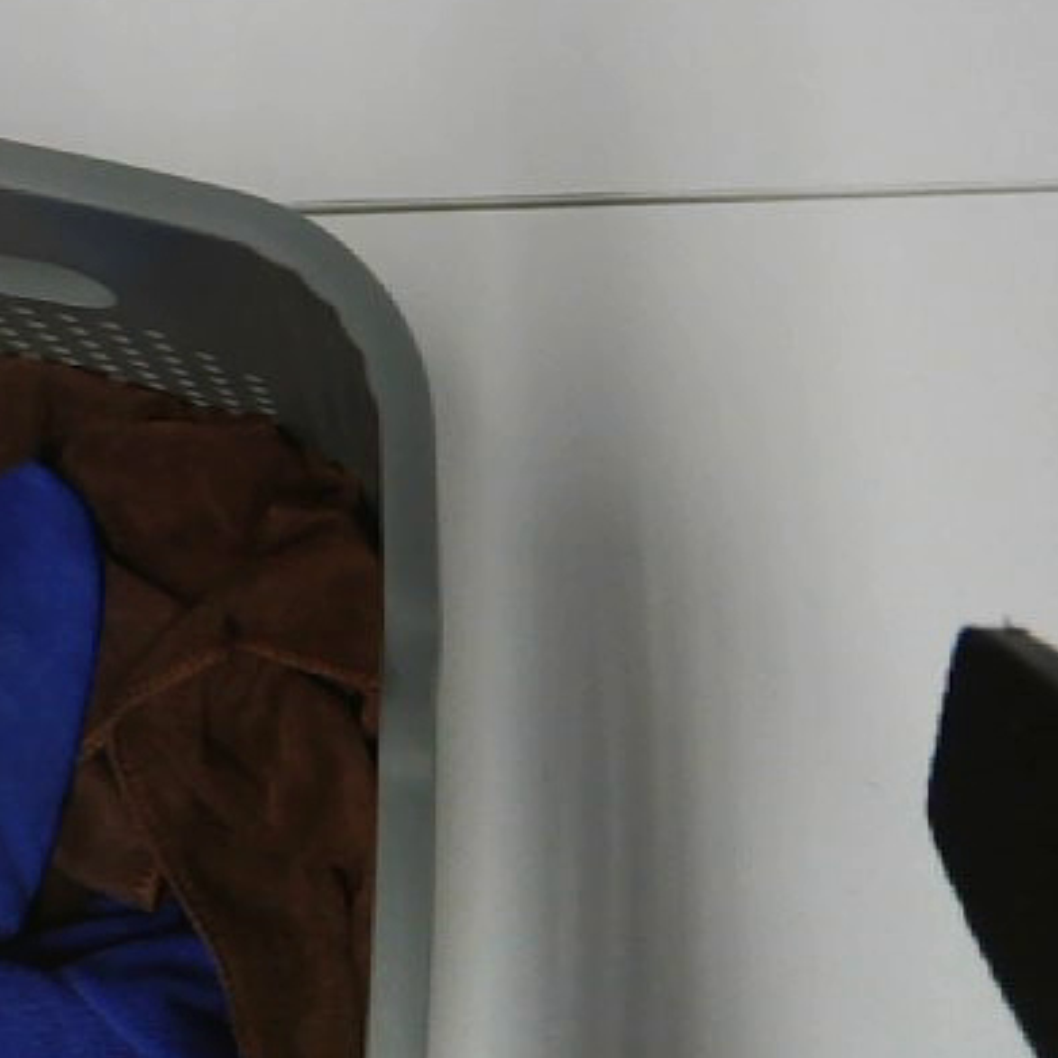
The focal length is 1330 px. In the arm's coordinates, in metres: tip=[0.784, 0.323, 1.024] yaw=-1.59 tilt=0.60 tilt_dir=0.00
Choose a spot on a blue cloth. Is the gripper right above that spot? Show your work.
Blue cloth: at (14, 631)
Where the gripper would land: (437, 710)
Offset right in the picture ≈ -0.107 m
Offset up in the picture ≈ 0.017 m
Picture right, in the arm's axes = (cos(yaw), sin(yaw)) = (cos(-1.59), sin(-1.59)) = (-0.019, -1.000)
Picture up, in the arm's axes = (-sin(yaw), cos(yaw)) = (1.000, -0.019)
Move = offset right × picture right + offset up × picture up = -0.107 × (-0.019, -1.000) + 0.017 × (1.000, -0.019) = (0.019, 0.107) m
Target = tip + move = (0.784, 0.323) + (0.019, 0.107) = (0.803, 0.430) m
Length of the move = √(0.019² + 0.107²) = 0.109 m
Lined up (within 0.02 m)? 0.109 ≥ 0.02, so no
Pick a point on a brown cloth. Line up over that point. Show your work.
Brown cloth: at (212, 683)
Where the gripper would land: (437, 710)
Offset right in the picture ≈ -0.060 m
Offset up in the picture ≈ 0.005 m
Picture right, in the arm's axes = (cos(yaw), sin(yaw)) = (cos(-1.59), sin(-1.59)) = (-0.019, -1.000)
Picture up, in the arm's axes = (-sin(yaw), cos(yaw)) = (1.000, -0.019)
Move = offset right × picture right + offset up × picture up = -0.060 × (-0.019, -1.000) + 0.005 × (1.000, -0.019) = (0.006, 0.060) m
Target = tip + move = (0.784, 0.323) + (0.006, 0.060) = (0.790, 0.383) m
Length of the move = √(0.006² + 0.060²) = 0.060 m
Lined up to begin with (within 0.02 m)? 0.060 ≥ 0.02, so no
